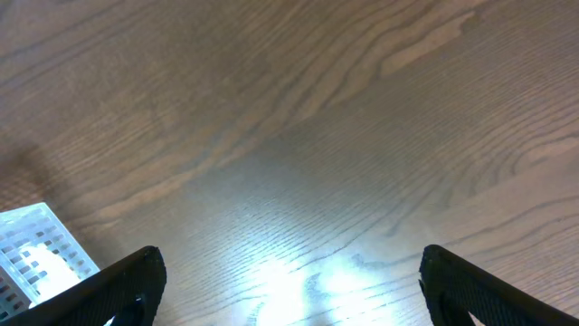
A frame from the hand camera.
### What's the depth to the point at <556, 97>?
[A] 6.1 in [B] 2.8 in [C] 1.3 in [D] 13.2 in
[D] 13.2 in

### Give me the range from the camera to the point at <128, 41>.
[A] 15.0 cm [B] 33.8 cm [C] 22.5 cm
[B] 33.8 cm

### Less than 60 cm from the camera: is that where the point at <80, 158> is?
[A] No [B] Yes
[B] Yes

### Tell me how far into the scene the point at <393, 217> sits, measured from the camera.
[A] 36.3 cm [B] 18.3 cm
[A] 36.3 cm

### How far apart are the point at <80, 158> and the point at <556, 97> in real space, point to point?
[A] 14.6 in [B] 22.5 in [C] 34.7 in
[B] 22.5 in

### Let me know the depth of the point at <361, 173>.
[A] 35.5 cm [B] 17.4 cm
[A] 35.5 cm

